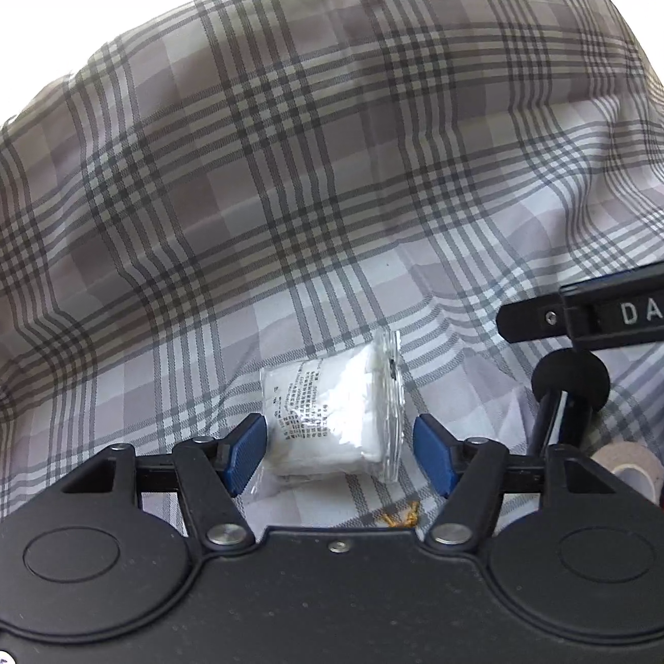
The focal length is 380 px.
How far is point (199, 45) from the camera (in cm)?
16.3
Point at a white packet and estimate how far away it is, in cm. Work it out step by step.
Pixel: (333, 413)
Edges: (264, 411), (403, 405)
Span in the image = √((403 - 264)² + (411 - 405)²) = 139 px
Physical span ≈ 5.4 cm
Distance = focal length · physical span / span in the image = 380 · 5.4 / 139 = 14.8 cm
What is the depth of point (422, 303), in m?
0.22
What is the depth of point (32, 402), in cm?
22.2
